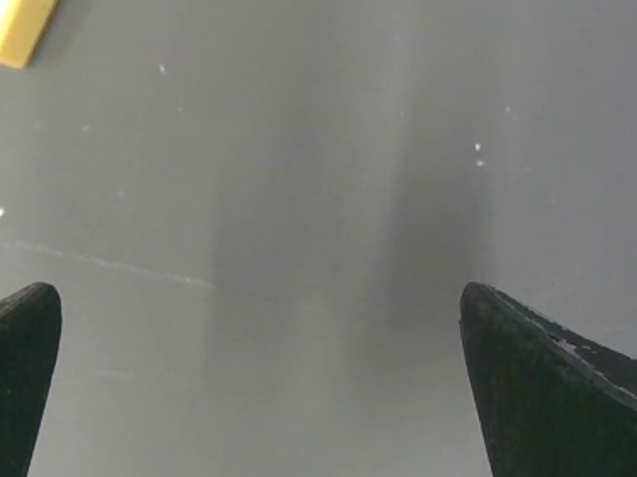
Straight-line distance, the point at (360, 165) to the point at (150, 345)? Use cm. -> 9.6
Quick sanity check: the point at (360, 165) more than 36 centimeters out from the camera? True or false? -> False.
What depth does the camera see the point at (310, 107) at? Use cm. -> 22.2
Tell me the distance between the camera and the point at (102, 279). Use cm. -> 23.3
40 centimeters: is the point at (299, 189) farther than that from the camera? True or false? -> False.
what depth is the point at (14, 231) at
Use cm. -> 23.7
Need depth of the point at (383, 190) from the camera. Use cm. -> 22.0
